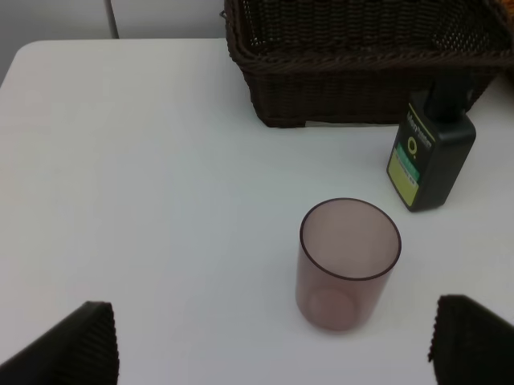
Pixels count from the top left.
Of the purplish cup and the dark brown basket @ (361, 65), the object closer to the gripper's fingertips is the purplish cup.
To place the dark bottle at the purplish cup, the robot would have to move it horizontally to the left in the image.
In image terms, the vertical direction the dark brown basket @ (361, 65) must move to reach the dark bottle is down.
